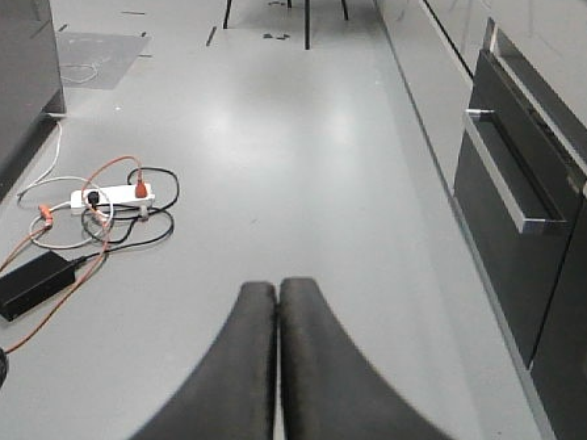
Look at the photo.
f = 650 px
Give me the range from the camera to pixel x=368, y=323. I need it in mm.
1452 mm
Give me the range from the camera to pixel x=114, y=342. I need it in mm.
1402 mm
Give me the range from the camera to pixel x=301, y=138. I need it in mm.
2210 mm
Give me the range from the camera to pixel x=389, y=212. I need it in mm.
1845 mm
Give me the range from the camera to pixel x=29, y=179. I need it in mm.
1944 mm
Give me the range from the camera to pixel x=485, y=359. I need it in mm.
1378 mm
